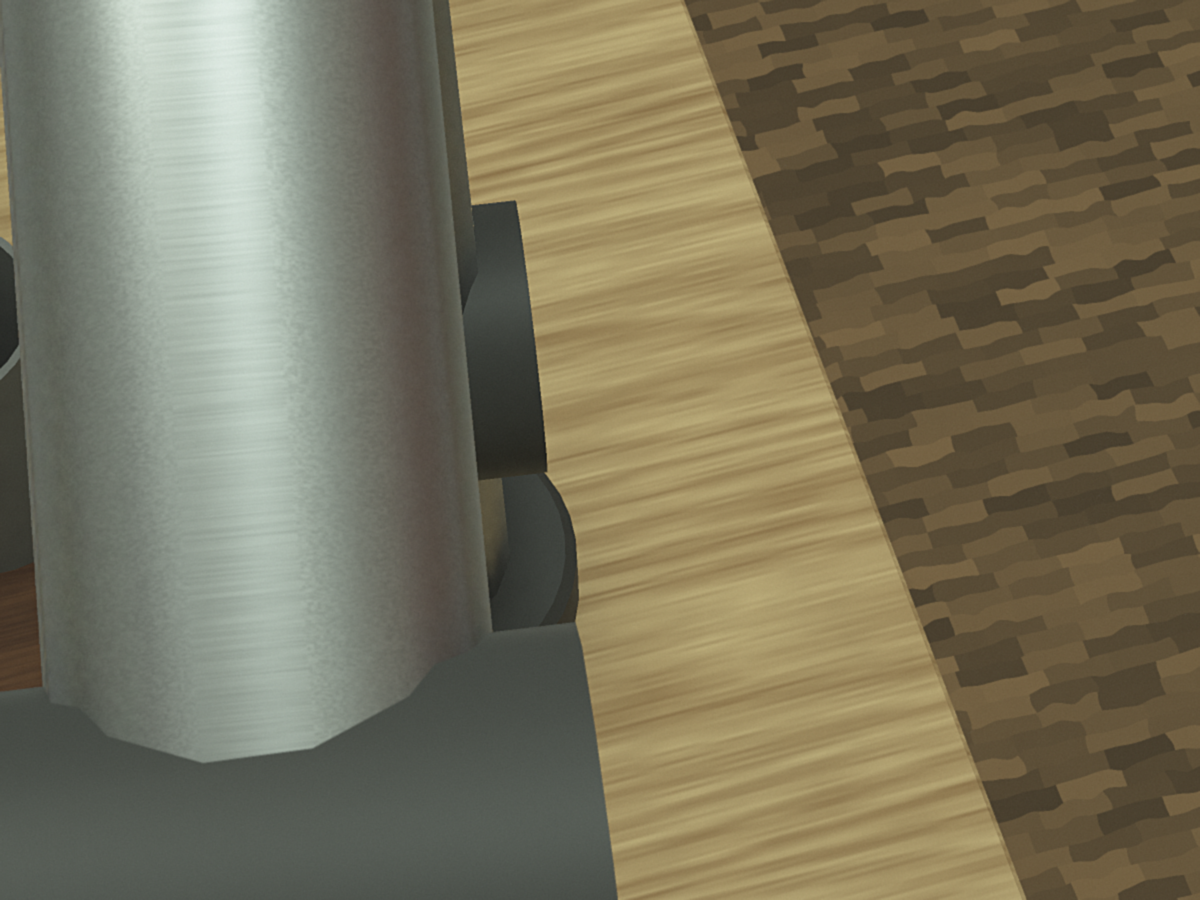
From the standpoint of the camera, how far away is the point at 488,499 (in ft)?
2.957

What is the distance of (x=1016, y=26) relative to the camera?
2.197 meters

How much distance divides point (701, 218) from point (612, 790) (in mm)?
253

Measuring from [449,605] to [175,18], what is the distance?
93 millimetres

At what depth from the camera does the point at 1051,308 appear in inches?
80.79

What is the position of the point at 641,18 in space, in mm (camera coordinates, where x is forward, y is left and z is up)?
(1137, -18, 183)

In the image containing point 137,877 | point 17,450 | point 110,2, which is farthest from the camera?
point 17,450

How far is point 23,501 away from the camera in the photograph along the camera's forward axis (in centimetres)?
97.3

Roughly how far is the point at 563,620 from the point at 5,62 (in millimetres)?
572

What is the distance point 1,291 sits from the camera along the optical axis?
97.6 centimetres

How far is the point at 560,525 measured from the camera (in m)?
0.968

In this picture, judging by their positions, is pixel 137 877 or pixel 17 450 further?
pixel 17 450

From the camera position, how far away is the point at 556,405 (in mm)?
1037

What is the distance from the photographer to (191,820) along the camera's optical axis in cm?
36.2

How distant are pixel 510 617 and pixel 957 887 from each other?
7.19 inches

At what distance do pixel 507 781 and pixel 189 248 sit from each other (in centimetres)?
8.8

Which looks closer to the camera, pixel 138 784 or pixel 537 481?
pixel 138 784

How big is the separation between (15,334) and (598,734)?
10.43 inches

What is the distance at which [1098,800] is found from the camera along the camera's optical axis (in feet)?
6.039

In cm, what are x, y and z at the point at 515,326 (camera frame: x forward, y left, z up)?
(81.0, 2.6, 3.7)

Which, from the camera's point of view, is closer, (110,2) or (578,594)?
(110,2)

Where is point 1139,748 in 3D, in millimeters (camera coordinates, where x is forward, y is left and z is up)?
(1860, -375, -208)

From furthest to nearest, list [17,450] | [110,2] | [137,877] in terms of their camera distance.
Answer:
[17,450] → [110,2] → [137,877]
